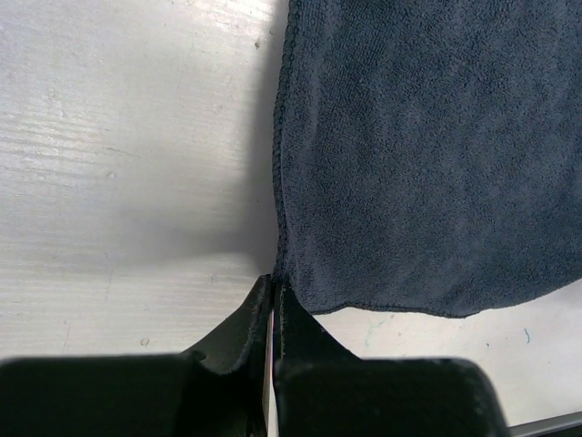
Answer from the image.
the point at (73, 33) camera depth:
108 millimeters
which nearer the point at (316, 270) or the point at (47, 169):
The point at (47, 169)
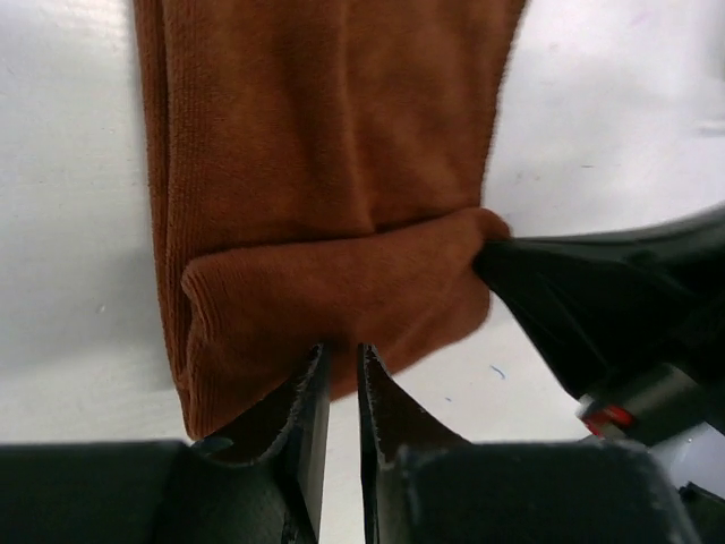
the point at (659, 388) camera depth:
147 millimeters
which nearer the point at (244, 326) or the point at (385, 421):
The point at (385, 421)
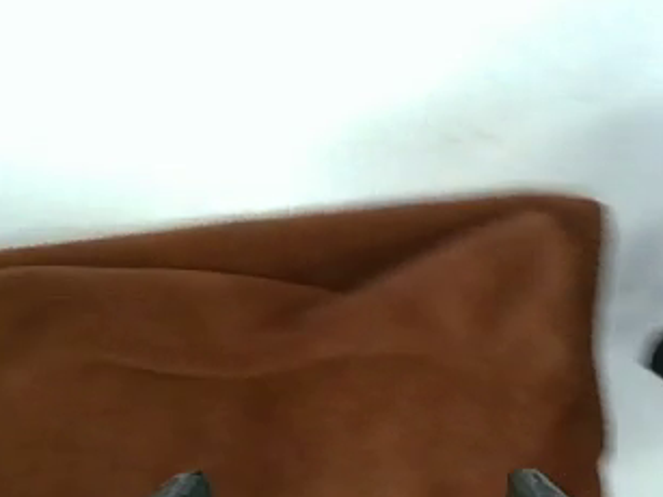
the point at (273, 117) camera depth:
288 millimeters
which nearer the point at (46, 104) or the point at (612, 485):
The point at (46, 104)
